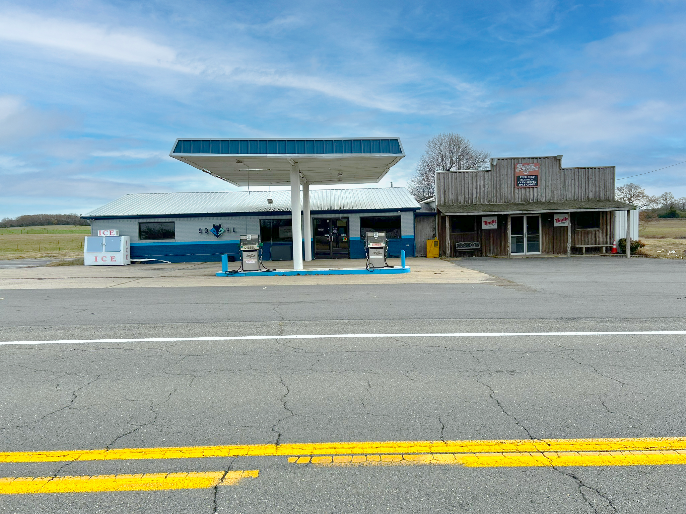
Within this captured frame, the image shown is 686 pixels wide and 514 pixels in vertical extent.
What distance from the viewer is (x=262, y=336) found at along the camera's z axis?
21.6 ft

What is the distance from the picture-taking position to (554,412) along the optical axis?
3.77 m

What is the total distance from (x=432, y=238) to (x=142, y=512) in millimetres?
23900

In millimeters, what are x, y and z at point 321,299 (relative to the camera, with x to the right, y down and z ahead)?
(-519, 1010, 10180)

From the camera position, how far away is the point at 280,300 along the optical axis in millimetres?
10148

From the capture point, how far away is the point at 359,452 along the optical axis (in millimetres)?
3156

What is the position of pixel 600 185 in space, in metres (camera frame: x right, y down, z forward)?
(14.41, -3.98, 24.06)

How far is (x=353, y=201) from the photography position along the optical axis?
83.6 ft

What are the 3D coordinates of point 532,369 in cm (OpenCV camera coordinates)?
(214, 128, 486)

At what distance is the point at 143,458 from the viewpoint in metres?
3.12

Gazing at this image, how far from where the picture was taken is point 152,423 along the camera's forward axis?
3664 millimetres

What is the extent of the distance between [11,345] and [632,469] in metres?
7.57

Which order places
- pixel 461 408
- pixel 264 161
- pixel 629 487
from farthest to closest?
pixel 264 161 → pixel 461 408 → pixel 629 487

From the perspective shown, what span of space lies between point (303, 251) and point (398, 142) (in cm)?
1040

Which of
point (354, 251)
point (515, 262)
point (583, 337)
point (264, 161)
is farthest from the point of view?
point (354, 251)

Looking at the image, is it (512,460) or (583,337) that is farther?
(583,337)

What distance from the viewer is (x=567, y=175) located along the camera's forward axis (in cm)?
2397

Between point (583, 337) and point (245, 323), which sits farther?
point (245, 323)

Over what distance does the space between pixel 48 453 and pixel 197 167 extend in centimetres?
1577

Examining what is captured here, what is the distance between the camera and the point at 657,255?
2217 centimetres

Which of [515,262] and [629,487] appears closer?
[629,487]

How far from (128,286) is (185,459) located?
12.0m

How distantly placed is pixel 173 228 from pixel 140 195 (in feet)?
17.7
